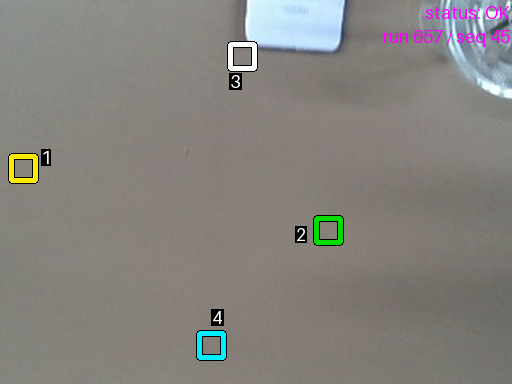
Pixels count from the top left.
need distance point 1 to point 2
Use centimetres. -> 26.5 centimeters
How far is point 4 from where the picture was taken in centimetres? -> 56.9 centimeters
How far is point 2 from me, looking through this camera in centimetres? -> 54.3 centimeters
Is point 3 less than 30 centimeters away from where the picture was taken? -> no
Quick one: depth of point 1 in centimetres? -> 53.2 centimeters
